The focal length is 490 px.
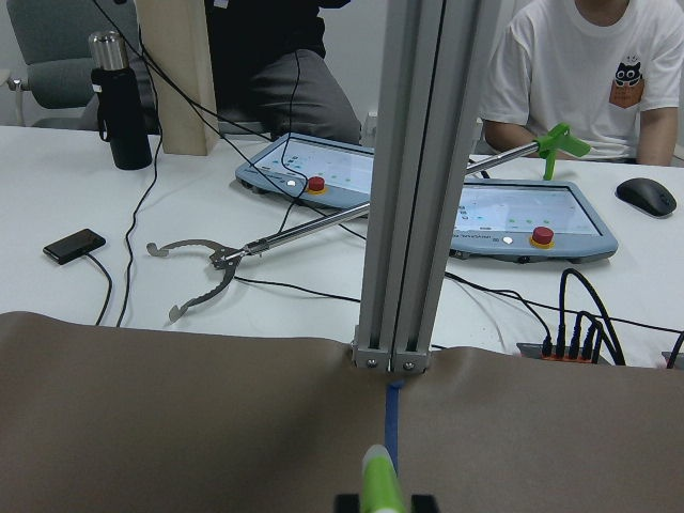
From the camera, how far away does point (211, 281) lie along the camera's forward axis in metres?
0.698

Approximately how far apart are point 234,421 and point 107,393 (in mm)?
112

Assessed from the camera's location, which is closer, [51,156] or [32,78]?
[51,156]

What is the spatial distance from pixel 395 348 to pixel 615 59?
1232 mm

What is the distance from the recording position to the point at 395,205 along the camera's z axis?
1.132 ft

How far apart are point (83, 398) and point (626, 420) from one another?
17.76 inches

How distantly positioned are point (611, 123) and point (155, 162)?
1195 millimetres

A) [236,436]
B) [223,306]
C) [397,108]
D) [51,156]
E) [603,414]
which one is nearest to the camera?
[397,108]

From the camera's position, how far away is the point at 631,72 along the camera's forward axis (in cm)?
129.3

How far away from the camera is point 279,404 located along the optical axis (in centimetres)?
40.9

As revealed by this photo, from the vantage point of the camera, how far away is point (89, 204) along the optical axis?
33.60 inches

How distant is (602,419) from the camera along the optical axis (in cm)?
41.1

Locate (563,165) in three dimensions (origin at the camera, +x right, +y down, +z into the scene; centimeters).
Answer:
(47.9, -19.4, 106.6)

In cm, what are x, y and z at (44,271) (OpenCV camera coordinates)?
(-42.4, 2.5, 70.1)

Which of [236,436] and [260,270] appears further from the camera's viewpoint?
[260,270]

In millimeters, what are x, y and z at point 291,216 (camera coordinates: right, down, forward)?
(-87, -66, 846)

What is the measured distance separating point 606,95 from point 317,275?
3.487 ft

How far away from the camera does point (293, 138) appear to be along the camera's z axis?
1.043 m

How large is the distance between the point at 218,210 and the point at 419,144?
0.602m

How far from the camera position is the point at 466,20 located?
0.283 metres

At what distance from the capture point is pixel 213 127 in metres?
1.030

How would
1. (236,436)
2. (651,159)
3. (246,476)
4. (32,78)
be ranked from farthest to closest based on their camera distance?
(32,78), (651,159), (236,436), (246,476)

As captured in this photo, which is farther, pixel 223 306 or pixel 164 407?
pixel 223 306
